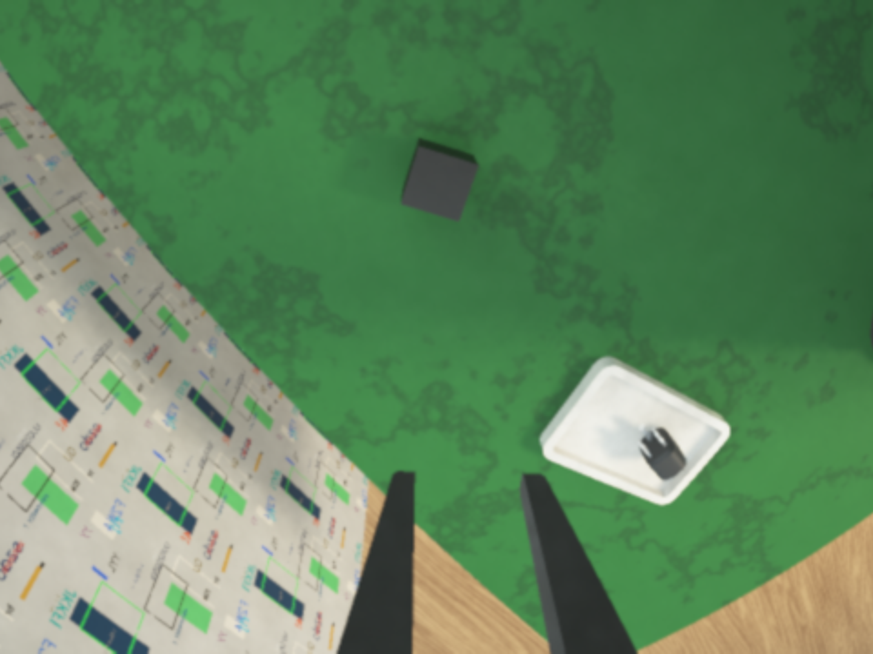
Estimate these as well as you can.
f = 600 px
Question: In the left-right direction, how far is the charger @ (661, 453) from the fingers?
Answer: right by 6.0 in

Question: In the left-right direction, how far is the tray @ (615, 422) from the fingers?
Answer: right by 4.9 in

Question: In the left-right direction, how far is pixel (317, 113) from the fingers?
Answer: left by 2.5 in

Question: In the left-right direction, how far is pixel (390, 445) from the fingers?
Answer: left by 1.2 in

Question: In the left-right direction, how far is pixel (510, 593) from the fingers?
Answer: right by 2.7 in

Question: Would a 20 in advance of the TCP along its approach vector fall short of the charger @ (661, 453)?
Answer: no

